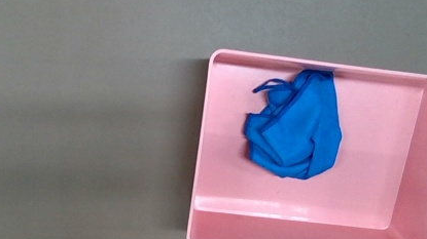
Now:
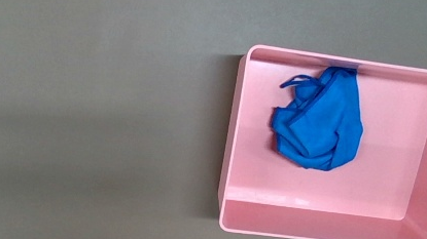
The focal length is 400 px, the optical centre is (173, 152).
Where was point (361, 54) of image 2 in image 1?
[337, 57]
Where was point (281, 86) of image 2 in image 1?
[254, 91]
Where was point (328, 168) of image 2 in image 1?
[306, 177]
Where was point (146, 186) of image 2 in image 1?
[115, 197]
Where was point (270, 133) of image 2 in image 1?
[243, 141]
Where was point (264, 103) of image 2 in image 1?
[237, 109]
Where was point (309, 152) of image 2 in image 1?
[283, 160]
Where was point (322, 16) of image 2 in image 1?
[295, 16]
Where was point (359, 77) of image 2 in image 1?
[337, 80]
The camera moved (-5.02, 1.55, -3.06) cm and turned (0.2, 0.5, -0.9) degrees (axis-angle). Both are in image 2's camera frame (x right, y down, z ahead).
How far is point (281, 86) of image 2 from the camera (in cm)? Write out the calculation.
In image 1: (254, 91)
Lens distortion: small
With the camera's turn undone = (254, 91) rotated by (-0.2, -0.5, 0.9) degrees = (251, 94)
Parallax in x = 251 − 281 = -30 px
Pixels from centre = 251 − 173 = 78 px
Depth = (focal length × move right − pixels from centre × move ahead) / parallax = (400 × (-5.02) − 78 × (-3.06)) / (-30) = (-2008 − (-238.68)) / (-30) = -1769.32 / (-30) = 59.0 cm
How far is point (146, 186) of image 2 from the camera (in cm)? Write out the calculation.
In image 1: (115, 197)
Lens distortion: small
With the camera's turn undone = (115, 197) rotated by (-0.2, -0.5, 0.9) degrees = (111, 198)
Parallax in x = 111 − 146 = -35 px
Pixels from centre = 111 − 173 = -62 px
Depth = (focal length × move right − pixels from centre × move ahead) / parallax = (400 × (-5.02) − (-62) × (-3.06)) / (-35) = (-2008 − 189.72) / (-35) = -2197.72 / (-35) = 62.8 cm
